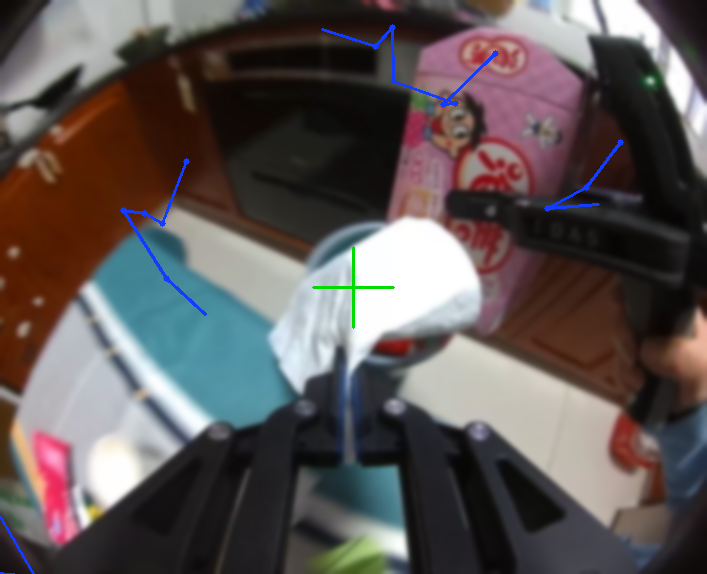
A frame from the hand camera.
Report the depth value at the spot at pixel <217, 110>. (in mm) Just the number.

541

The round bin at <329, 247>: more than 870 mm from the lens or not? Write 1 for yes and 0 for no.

0

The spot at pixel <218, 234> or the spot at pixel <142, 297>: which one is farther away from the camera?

spot at pixel <218, 234>

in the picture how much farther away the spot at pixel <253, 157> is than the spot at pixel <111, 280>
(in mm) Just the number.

321

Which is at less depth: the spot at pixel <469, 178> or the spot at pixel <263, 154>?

spot at pixel <469, 178>

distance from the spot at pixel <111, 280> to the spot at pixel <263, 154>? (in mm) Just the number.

470

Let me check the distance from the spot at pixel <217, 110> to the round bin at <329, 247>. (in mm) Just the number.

522

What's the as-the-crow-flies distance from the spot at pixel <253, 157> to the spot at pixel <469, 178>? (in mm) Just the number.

655

